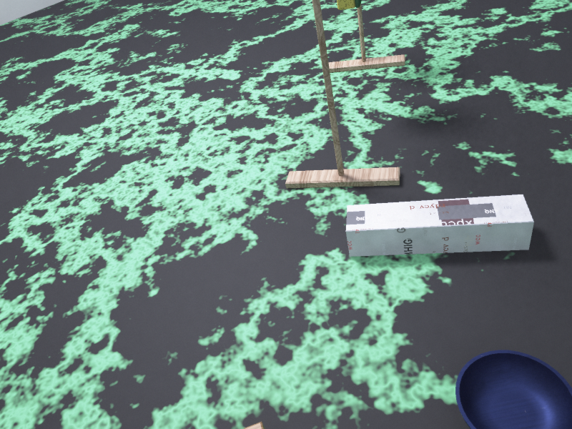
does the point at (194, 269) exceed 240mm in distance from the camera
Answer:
Yes.
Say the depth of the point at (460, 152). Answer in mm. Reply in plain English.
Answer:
The depth is 662mm.
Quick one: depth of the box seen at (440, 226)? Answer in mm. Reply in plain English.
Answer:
The box seen at (440, 226) sits about 499mm away.
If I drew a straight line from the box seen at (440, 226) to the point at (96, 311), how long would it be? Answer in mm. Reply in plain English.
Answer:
About 412mm apart.
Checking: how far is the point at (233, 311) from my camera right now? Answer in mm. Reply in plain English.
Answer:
Its depth is about 519mm.
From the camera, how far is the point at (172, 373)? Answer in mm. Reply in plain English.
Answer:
472mm, roughly.
